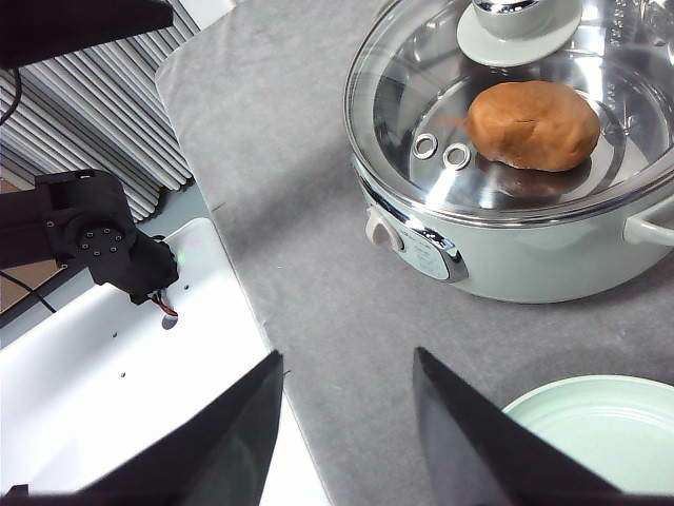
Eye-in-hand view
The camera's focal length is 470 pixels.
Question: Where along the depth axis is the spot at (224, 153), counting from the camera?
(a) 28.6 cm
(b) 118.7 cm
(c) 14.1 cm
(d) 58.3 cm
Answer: (d) 58.3 cm

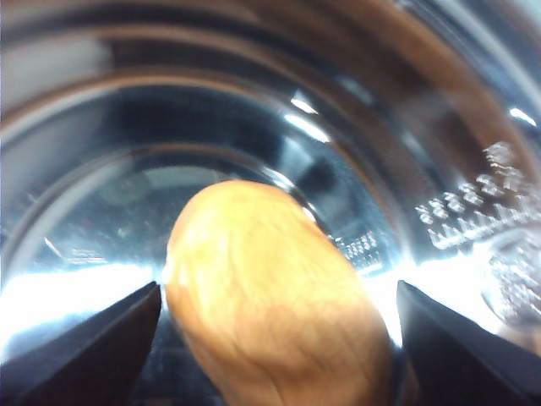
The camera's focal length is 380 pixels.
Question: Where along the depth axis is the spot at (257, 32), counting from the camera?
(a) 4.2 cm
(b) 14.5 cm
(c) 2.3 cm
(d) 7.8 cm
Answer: (b) 14.5 cm

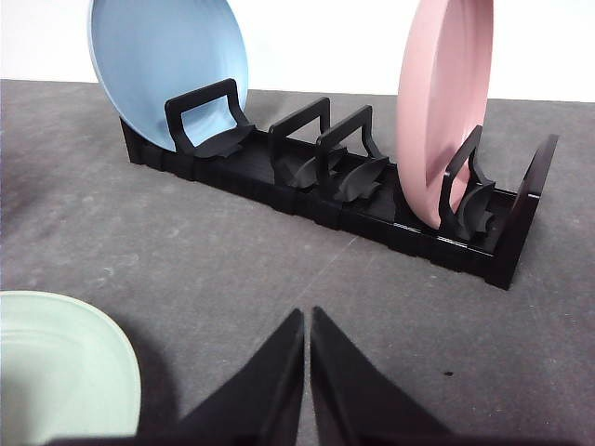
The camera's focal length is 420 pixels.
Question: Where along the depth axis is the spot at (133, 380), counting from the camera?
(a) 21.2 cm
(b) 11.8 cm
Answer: (a) 21.2 cm

